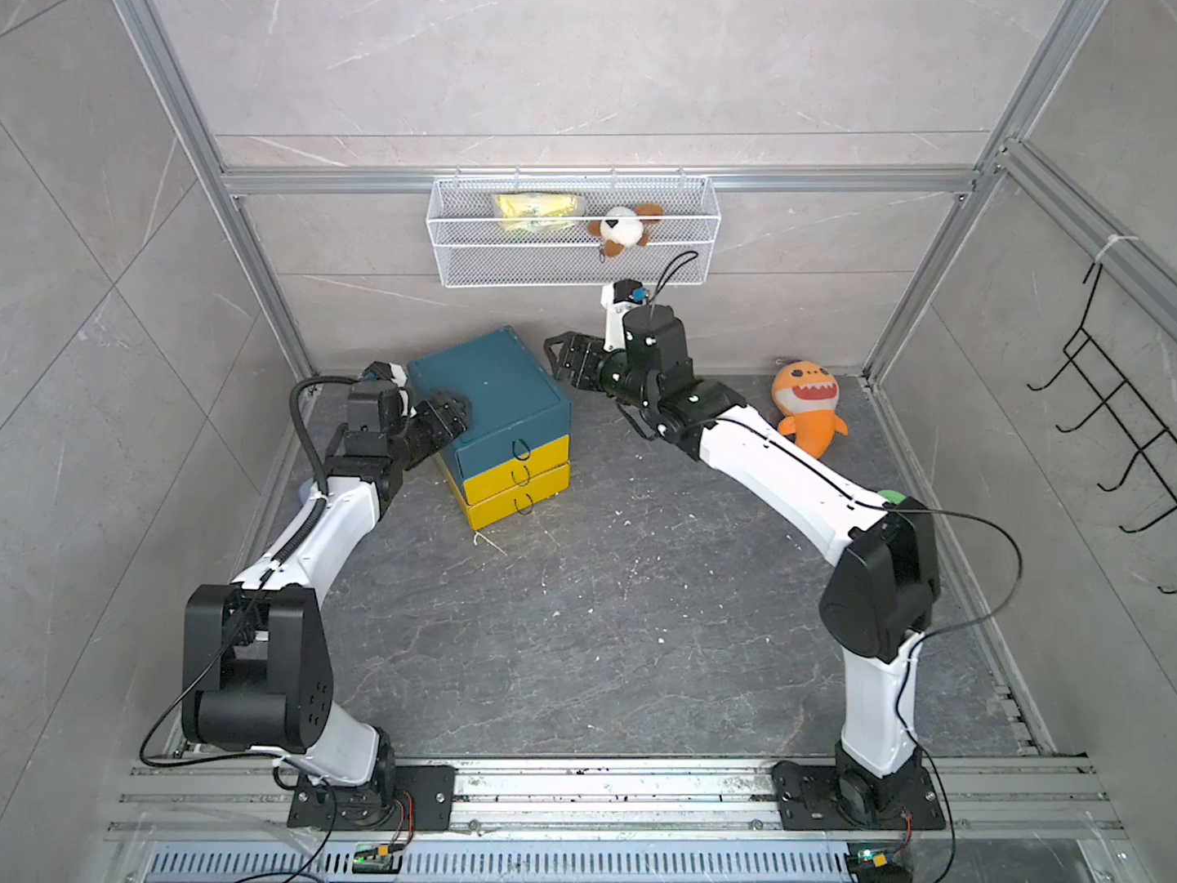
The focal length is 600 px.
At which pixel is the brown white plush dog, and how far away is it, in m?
(620, 229), 0.872 m
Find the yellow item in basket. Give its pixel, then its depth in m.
(516, 212), 0.855 m
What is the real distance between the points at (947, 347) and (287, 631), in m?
1.126
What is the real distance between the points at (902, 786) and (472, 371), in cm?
75.7
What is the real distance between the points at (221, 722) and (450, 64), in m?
0.814
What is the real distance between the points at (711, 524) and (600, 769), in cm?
41.7
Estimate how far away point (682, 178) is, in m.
0.917
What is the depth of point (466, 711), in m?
0.822
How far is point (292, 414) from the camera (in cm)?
67.8
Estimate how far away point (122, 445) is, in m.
0.758
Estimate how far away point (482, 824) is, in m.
0.743
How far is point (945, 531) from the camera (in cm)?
105.9
